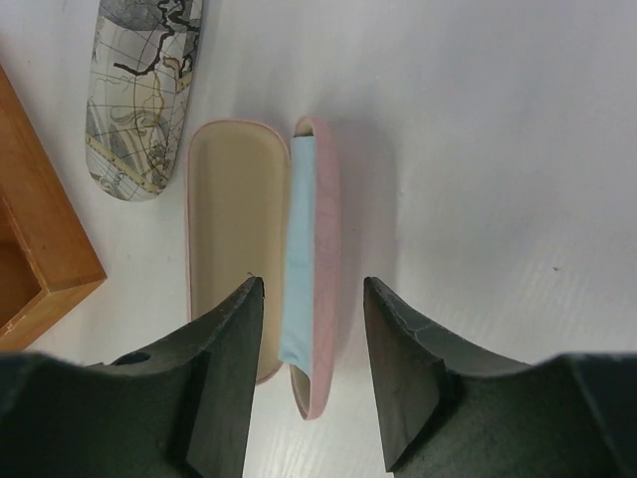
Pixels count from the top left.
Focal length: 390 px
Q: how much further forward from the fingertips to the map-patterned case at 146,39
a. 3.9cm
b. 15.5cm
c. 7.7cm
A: b.
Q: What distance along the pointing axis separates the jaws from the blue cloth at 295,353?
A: 1.2cm
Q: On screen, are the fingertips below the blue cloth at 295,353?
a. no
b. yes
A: a.
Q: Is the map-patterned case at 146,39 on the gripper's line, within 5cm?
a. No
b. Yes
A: a.
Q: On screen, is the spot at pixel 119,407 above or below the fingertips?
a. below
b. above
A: a.
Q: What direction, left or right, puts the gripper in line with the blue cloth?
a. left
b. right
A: a.
